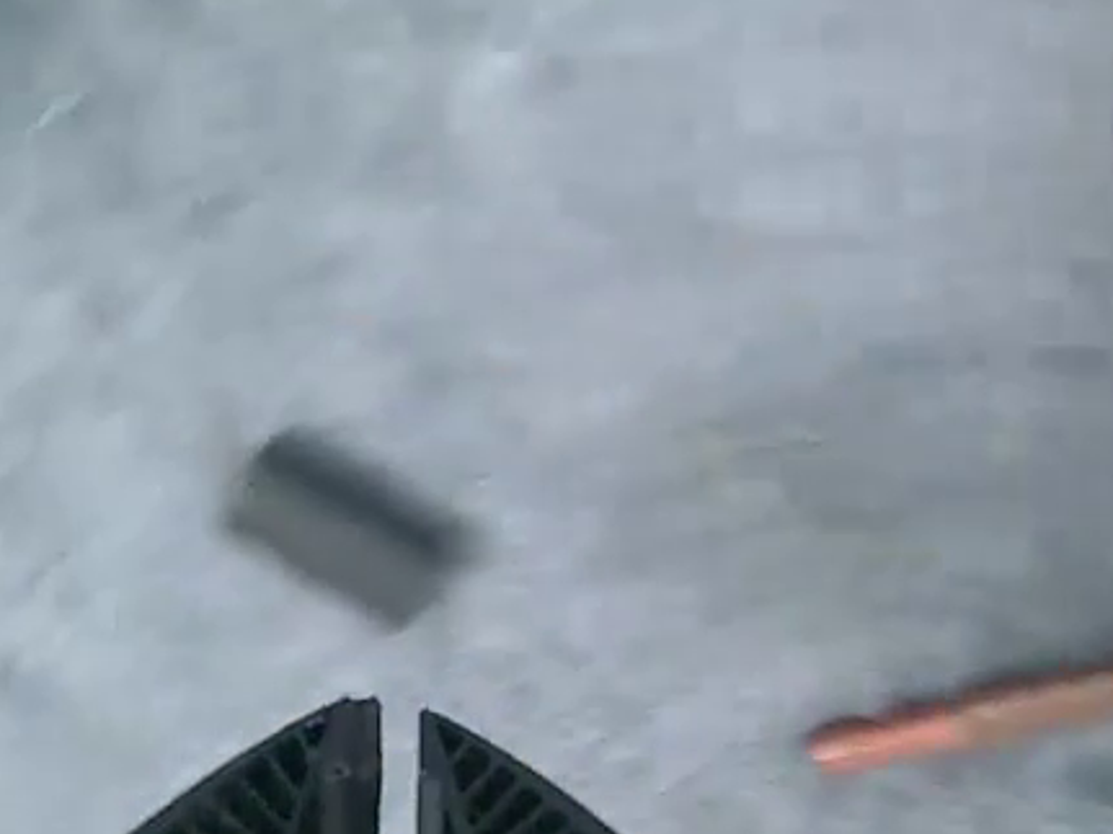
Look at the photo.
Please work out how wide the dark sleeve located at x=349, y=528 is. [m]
Roughly 0.024 m.

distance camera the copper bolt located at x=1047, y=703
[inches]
Roughly 8.1 in.

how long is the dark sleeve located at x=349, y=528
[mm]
Roughly 40 mm.

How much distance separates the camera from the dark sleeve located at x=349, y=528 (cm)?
Roughly 19.1 cm.

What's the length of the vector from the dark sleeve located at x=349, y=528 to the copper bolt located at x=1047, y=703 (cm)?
Roughly 12.5 cm.

